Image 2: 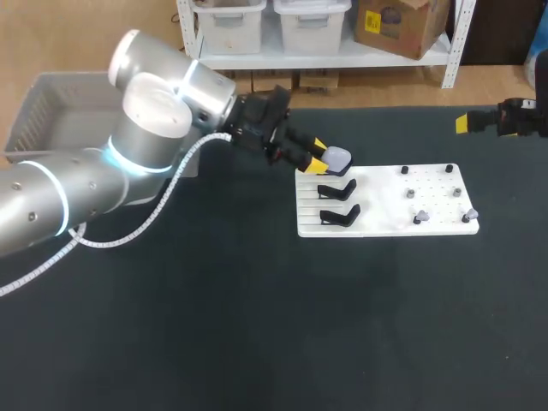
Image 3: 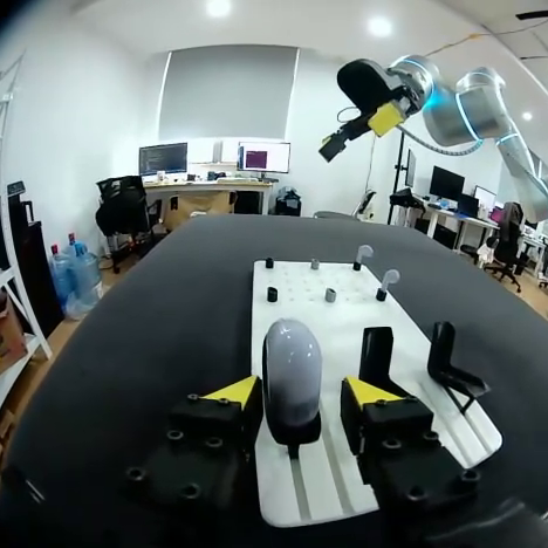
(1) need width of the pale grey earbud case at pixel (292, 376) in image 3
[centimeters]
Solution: 2.5 centimetres
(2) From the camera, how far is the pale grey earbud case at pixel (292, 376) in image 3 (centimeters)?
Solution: 9.7 centimetres
